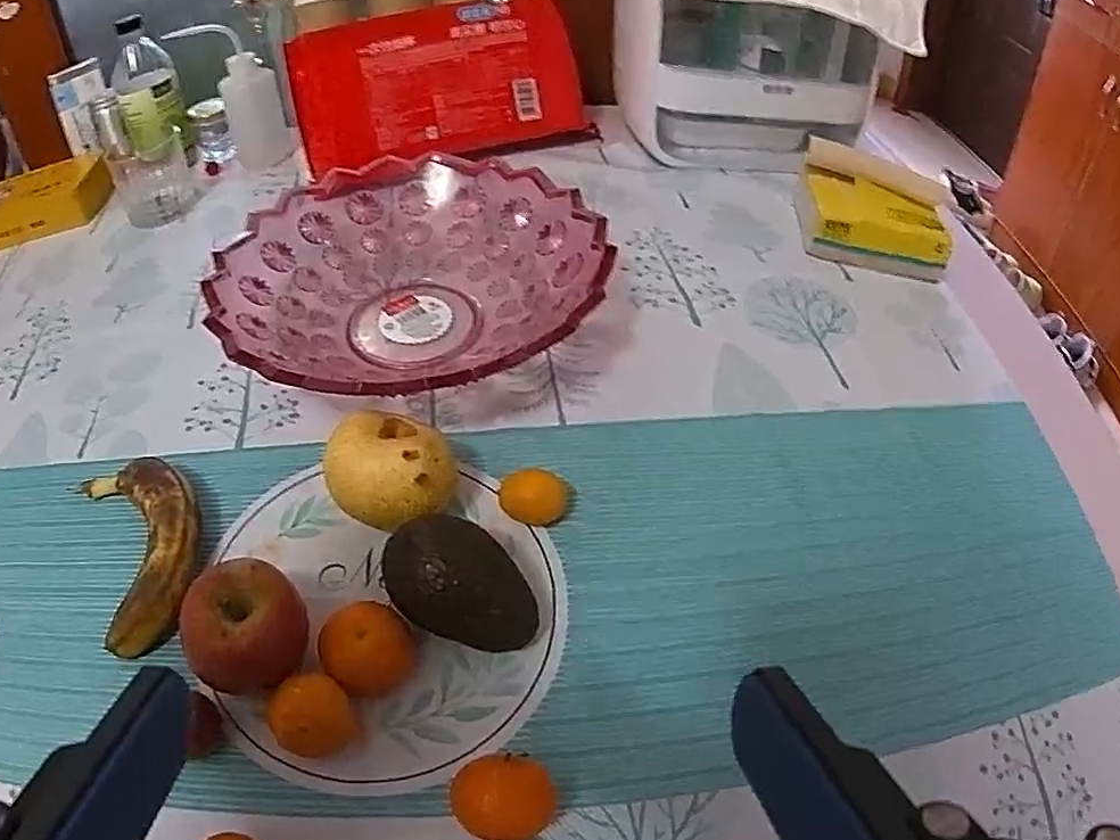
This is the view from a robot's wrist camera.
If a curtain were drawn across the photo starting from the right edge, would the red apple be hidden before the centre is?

No.

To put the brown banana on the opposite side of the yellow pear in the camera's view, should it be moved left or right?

Right.

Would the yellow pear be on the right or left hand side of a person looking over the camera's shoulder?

Left.

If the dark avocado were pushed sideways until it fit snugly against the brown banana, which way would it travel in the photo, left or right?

Left.

